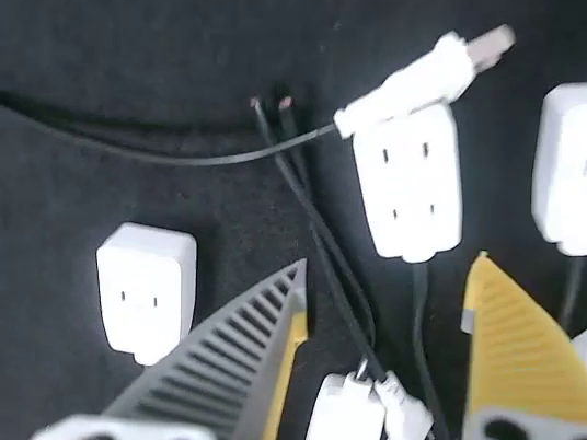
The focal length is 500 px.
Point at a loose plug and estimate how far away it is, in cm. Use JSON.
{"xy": [422, 77], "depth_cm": 13.7}
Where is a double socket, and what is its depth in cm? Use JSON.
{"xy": [407, 187], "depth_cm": 15.1}
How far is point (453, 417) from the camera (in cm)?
23.2
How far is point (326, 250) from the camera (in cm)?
18.4
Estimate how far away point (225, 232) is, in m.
0.183
